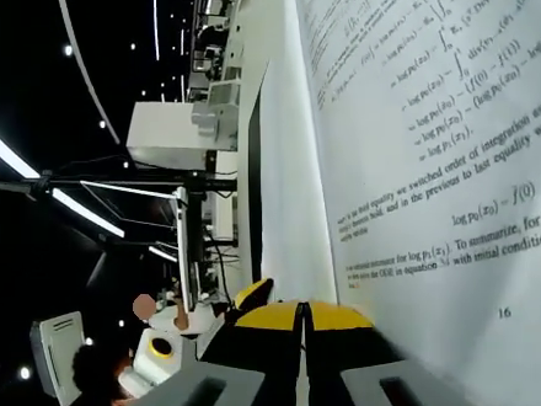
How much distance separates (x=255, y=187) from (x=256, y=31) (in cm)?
37.7

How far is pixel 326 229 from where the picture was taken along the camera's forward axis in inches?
4.66

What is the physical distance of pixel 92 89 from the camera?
268.0 cm

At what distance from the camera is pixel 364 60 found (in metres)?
0.08

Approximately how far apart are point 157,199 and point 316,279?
506 mm

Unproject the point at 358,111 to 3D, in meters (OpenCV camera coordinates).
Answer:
(0.032, -0.034, 0.088)

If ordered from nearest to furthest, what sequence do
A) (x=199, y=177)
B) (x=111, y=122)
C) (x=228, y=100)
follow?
1. (x=199, y=177)
2. (x=228, y=100)
3. (x=111, y=122)

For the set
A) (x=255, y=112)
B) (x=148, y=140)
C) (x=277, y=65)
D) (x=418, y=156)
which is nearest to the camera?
(x=418, y=156)

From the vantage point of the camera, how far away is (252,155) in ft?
1.28

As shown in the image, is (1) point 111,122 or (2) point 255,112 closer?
(2) point 255,112

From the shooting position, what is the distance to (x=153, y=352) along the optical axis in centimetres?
20.8

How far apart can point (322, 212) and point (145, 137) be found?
15.615 ft

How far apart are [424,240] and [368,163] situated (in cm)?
3.6

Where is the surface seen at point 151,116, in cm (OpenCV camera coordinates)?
(-224.1, -156.6, 428.8)

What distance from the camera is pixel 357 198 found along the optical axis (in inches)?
3.61

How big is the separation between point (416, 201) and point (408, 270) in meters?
0.02

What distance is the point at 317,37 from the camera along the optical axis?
0.12m

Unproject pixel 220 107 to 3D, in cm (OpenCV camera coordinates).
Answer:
(-70.4, -129.5, 335.9)

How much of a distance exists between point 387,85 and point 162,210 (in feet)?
2.15

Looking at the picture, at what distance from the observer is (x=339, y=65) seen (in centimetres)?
10.0

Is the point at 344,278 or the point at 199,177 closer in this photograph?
the point at 344,278

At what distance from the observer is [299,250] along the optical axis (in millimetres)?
158

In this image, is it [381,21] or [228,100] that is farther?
[228,100]
